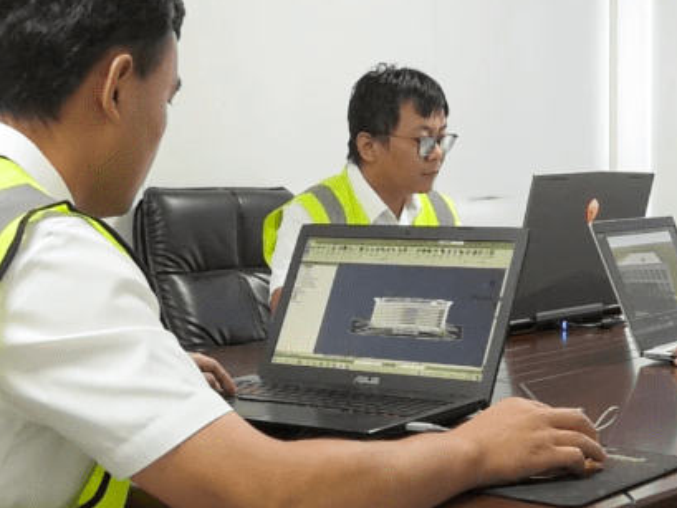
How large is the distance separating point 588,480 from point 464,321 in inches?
15.5

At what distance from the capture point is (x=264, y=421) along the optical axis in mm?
1462

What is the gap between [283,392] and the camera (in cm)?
168

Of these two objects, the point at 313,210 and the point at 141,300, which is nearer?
the point at 141,300

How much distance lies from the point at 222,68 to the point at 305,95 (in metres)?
0.35

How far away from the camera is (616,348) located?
224 centimetres

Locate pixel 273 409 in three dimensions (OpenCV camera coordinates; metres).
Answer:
(-0.08, 0.19, 1.55)

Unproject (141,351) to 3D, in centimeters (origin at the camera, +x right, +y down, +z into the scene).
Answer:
(-16, 8, 105)

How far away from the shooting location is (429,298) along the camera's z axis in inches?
64.3

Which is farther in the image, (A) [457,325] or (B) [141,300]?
(A) [457,325]

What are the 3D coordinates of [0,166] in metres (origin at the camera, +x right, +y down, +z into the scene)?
(-0.30, -0.08, 1.16)

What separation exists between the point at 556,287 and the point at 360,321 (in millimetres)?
969

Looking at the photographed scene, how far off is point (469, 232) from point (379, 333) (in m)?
0.18

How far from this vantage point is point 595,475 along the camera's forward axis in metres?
1.25

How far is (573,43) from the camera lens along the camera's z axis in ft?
16.4

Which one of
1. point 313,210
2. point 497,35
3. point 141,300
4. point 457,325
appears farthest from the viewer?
point 497,35

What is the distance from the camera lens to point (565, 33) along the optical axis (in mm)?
4959

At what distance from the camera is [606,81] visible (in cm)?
522

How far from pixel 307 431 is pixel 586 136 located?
390 centimetres

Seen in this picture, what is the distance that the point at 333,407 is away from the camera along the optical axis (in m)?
1.54

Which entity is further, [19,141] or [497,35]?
[497,35]

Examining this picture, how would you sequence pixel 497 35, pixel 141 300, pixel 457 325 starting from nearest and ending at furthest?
1. pixel 141 300
2. pixel 457 325
3. pixel 497 35

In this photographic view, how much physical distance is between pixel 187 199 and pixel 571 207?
3.44ft
